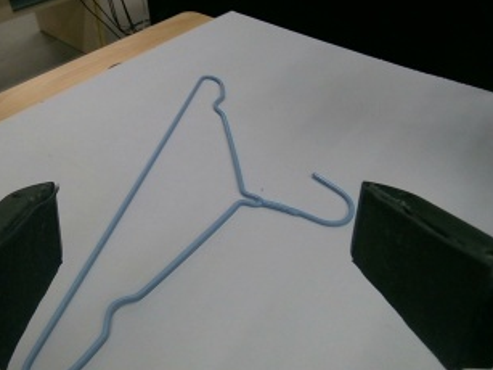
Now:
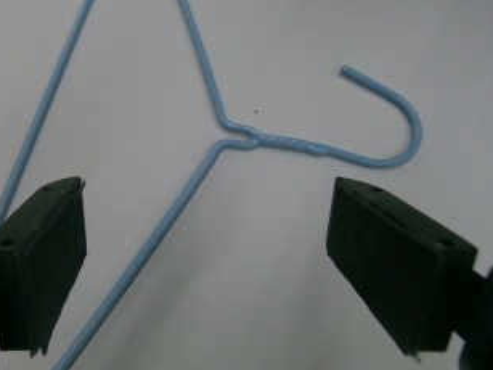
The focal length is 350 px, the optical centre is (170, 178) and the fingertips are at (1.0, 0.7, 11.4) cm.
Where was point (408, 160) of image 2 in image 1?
[347, 223]
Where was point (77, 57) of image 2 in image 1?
[166, 149]
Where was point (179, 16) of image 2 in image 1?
[224, 137]
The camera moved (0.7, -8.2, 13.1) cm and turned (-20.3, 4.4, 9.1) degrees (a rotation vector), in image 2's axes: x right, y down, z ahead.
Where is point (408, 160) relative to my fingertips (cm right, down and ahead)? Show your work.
In image 1: (347, 223)
Lens distortion: small
Corrected for the turn = (347, 223) rotated by (20.3, -4.4, -9.1) degrees = (314, 72)
Shift in x = 314 - 408 = -94 px
Pixels from centre = 314 - 170 = 144 px
Depth = (focal length × move right - pixels from centre × move ahead) / shift = (350 × 0.7 - 144 × 13.1) / (-94) = (245 - 1886.4) / (-94) = -1641.4 / (-94) = 17.5 cm
Right of the camera ≈ 12.1 cm
Down from the camera ≈ -0.9 cm
Offset = (right, down, depth) - fingertips = (12.1, -0.9, 17.5) - (1.0, 0.7, 11.4) = (11.1, -1.6, 6.1) cm
Would closing now pinch that exact spot? no
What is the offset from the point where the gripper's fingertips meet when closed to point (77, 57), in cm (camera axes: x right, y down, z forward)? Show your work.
In image 1: (166, 149)
Lens distortion: small
Corrected for the turn = (166, 149) rotated by (20.3, -4.4, -9.1) degrees = (121, 18)
Shift in x = 121 - 77 = 44 px
Pixels from centre = 121 - 170 = -49 px
Depth = (focal length × move right - pixels from centre × move ahead) / shift = (350 × 0.7 - (-49) × 13.1) / 44 = (245 - (-641.9)) / 44 = 886.9 / 44 = 20.2 cm
Right of the camera = (x - centre x) × depth / focal length = (77 - 170) × 20.2 / 350 = -5.4 cm
Down from the camera = (y - centre y) × depth / focal length = (57 - 178) × 20.2 / 350 = -7.0 cm
Offset = (right, down, depth) - fingertips = (-5.4, -7.0, 20.2) - (1.0, 0.7, 11.4) = (-6.4, -7.7, 8.8) cm
Would closing now pinch that exact spot? no
